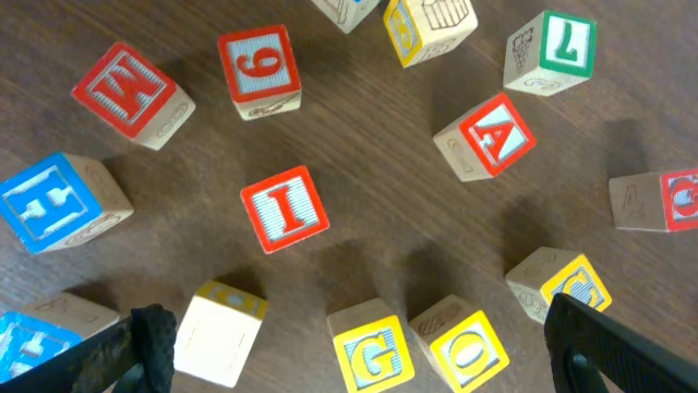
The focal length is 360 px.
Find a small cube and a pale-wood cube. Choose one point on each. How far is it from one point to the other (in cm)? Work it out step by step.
Small cube: at (556, 38), depth ≈ 17.4 cm
Pale-wood cube: at (556, 272), depth ≈ 17.2 cm
Gap in the image plane ≈ 11.5 cm
Depth gap = 17.4 - 17.2 = 0.2 cm
Total distance = √(gap in the image plane² + depth gap²) = √(11.5² + 0.2²) = 11.5 cm
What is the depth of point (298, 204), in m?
0.152
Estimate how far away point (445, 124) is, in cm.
19.5
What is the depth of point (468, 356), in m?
0.162
